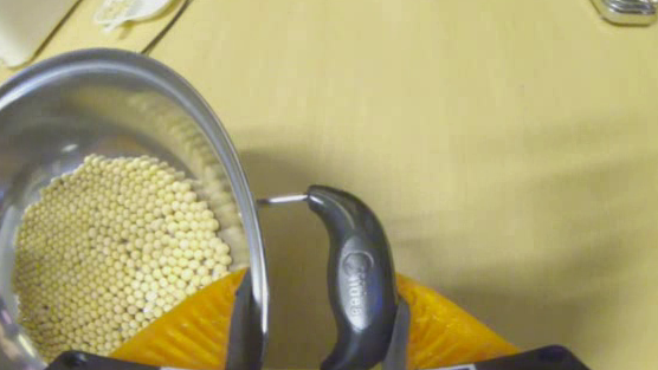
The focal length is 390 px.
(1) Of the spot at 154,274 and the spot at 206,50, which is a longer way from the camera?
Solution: Comparing how far the spot at 154,274 and the spot at 206,50 are from the camera, the farther is the spot at 206,50.
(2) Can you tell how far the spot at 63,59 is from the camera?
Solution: Seen from the camera, the spot at 63,59 lies at a depth of 171 millimeters.
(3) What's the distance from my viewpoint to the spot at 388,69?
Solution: Measured from the camera, the spot at 388,69 is 335 millimeters away.
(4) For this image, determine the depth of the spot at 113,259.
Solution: The camera is separated from the spot at 113,259 by 208 millimeters.
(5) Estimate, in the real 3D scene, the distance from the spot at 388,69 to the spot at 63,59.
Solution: Straight-line distance, the spot at 388,69 to the spot at 63,59: 272 millimeters.
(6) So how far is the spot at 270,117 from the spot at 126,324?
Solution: The real-world distance between the spot at 270,117 and the spot at 126,324 is approximately 237 millimeters.
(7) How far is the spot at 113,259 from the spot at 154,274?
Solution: The 3D distance between the spot at 113,259 and the spot at 154,274 comes to 34 millimeters.
